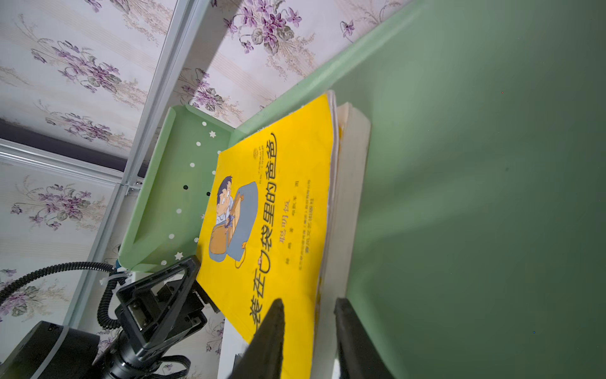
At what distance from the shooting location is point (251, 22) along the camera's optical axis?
34.3cm

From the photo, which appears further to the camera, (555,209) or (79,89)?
(79,89)

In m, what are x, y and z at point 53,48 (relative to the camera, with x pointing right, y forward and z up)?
(-0.468, 0.393, 0.240)

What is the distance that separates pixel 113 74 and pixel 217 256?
18.78 inches

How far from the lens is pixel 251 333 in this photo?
0.132 meters

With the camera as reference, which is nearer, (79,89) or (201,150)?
(201,150)

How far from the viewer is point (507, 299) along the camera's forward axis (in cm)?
6.9

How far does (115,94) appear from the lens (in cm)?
48.4

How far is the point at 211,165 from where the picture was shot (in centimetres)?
30.4

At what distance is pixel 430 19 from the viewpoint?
117mm

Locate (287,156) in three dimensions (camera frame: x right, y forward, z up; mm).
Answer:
(-13, 147, 20)

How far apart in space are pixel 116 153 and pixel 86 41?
15.92 inches

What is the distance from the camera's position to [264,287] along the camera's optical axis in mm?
137

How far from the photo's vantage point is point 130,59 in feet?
1.343

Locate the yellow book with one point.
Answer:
(278,213)

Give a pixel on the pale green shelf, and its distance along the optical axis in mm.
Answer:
(491, 164), 80 mm

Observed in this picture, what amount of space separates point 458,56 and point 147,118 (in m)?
0.508

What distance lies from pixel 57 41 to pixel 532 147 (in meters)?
0.650

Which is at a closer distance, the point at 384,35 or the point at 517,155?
the point at 517,155
